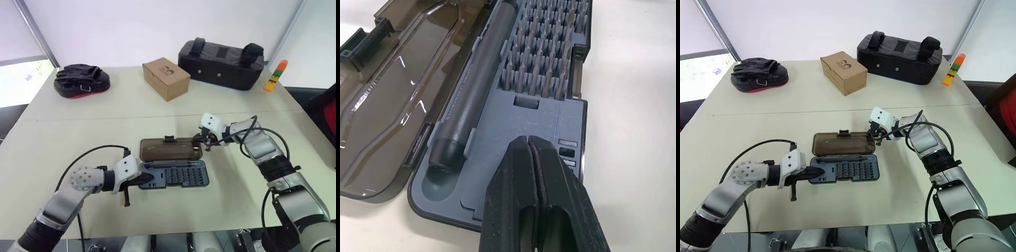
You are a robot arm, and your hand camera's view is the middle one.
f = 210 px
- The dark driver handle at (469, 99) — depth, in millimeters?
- 113 mm
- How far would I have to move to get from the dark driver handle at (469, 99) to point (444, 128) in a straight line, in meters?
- 0.021 m
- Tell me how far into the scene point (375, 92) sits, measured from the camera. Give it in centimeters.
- 14.3 cm
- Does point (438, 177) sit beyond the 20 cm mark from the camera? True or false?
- false
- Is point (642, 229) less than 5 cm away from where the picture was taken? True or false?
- false
